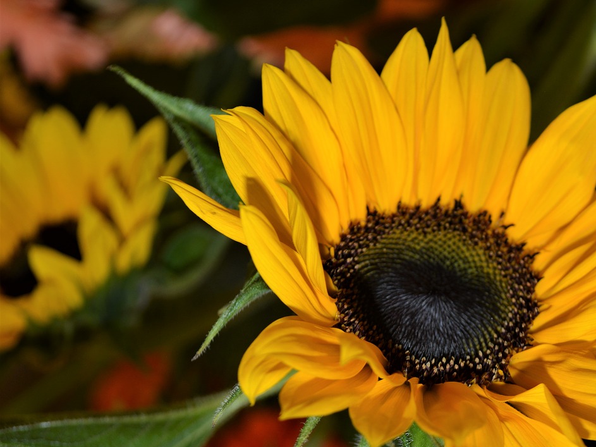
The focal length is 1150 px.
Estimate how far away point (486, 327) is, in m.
0.304
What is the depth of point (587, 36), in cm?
36.1
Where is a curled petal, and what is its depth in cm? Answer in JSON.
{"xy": [583, 377], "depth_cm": 26.6}
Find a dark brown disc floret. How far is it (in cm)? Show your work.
Location: (436, 293)
Edges: (334, 248), (526, 331)
Size in pixels = √((526 − 334)² + (331 − 248)²) = 209 px
Real size ≈ 5.6 cm
Depth = focal length × real size ÷ size in pixels = 1150 × 5.6 ÷ 209 = 30.8 cm
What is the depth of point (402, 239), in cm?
31.4
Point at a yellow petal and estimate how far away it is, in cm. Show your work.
Location: (441, 124)
Edges: (431, 203), (444, 20)
Size in pixels = √((444 − 431)² + (203 − 20)²) = 183 px
Real size ≈ 4.7 cm
Depth = focal length × real size ÷ size in pixels = 1150 × 4.7 ÷ 183 = 29.5 cm
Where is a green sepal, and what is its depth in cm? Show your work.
Location: (191, 137)
Edges: (116, 66), (237, 205)
Size in pixels = √((237 − 116)² + (205 − 66)²) = 184 px
Real size ≈ 4.6 cm
Depth = focal length × real size ÷ size in pixels = 1150 × 4.6 ÷ 184 = 28.8 cm
